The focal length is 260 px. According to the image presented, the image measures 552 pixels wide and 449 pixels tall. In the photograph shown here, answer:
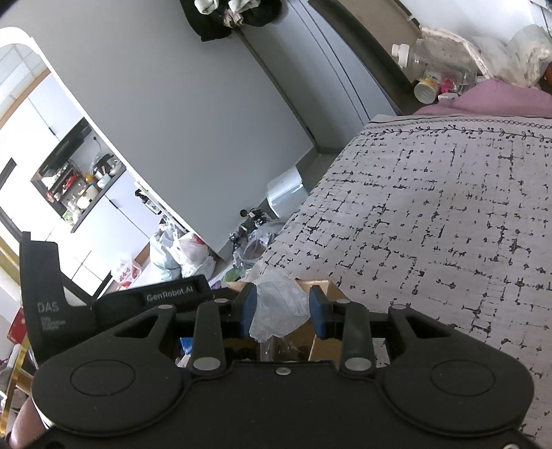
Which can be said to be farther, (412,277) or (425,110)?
(425,110)

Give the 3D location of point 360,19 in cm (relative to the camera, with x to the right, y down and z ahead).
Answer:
(19.3, -52.3, 46.9)

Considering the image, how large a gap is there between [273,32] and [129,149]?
2.964ft

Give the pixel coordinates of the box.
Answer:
(324, 290)

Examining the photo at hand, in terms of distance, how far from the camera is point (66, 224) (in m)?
1.976

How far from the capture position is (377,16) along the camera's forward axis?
0.528 metres

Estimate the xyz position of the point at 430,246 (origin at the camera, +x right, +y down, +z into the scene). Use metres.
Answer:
(0.176, 0.022, 0.273)

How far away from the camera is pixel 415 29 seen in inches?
23.47

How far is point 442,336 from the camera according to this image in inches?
2.51

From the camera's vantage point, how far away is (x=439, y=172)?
1.065 ft

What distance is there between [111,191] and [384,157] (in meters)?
2.286

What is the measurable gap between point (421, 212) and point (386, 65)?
44.3cm

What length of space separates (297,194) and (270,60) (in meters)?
0.782

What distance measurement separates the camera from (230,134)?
1276mm

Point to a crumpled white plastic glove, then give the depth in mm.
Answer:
(279, 311), 143 mm

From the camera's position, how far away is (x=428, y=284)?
24.4cm

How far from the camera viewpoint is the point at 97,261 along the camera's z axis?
2.262 metres

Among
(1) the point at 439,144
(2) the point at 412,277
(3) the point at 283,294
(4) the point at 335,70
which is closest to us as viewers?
(3) the point at 283,294

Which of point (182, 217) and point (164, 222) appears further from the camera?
point (164, 222)
